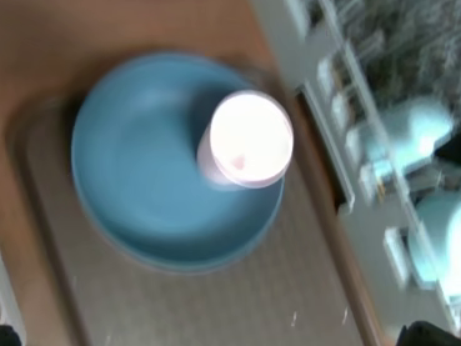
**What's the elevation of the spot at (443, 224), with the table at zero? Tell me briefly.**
Its height is 8.4 centimeters.

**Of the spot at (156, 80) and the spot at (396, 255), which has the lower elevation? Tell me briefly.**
It's the spot at (156, 80).

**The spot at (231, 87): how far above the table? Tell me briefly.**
Its height is 4.0 centimeters.

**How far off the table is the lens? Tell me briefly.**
It's 39.8 centimeters up.

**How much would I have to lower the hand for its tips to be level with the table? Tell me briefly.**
The tips are 30.3 centimeters up.

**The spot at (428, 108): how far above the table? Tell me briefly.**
Its height is 10.9 centimeters.

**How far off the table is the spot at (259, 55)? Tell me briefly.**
It's 0.0 centimeters up.

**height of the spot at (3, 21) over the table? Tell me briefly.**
It's 0.0 centimeters up.

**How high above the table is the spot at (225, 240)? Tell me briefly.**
Its height is 2.7 centimeters.

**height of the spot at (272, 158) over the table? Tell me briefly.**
It's 8.9 centimeters up.

